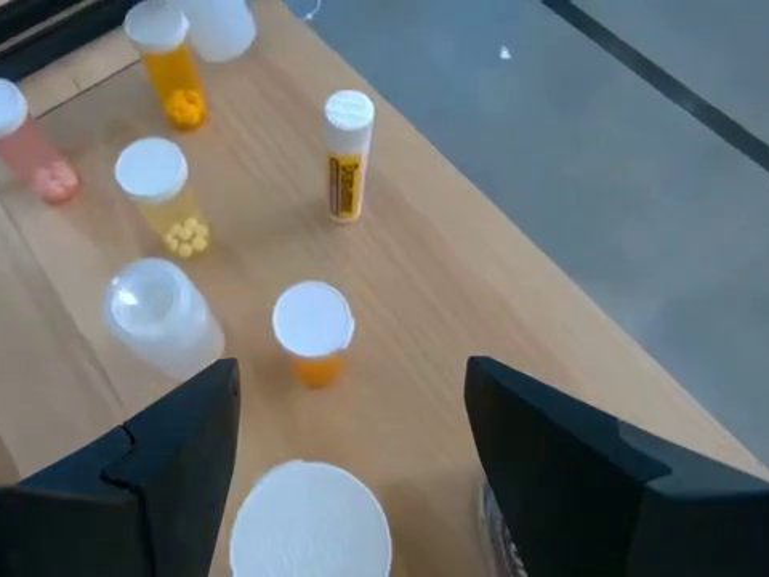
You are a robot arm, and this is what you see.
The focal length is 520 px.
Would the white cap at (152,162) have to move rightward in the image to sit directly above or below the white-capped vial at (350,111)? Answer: Yes
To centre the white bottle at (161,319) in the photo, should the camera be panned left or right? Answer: Left
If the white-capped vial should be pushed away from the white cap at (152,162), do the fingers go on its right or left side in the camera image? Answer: Left
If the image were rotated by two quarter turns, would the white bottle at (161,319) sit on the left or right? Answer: Right
